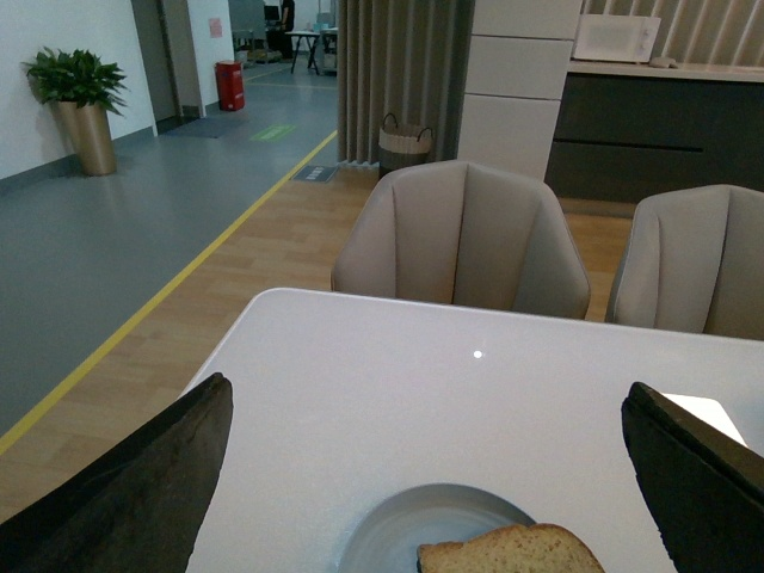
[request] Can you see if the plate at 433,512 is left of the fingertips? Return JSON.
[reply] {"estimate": false}
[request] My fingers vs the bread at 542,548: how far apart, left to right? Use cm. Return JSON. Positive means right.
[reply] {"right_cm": 12.3}
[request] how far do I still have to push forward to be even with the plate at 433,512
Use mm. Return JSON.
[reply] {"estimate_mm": 206}
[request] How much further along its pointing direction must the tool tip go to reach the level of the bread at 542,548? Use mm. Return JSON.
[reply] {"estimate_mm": 151}
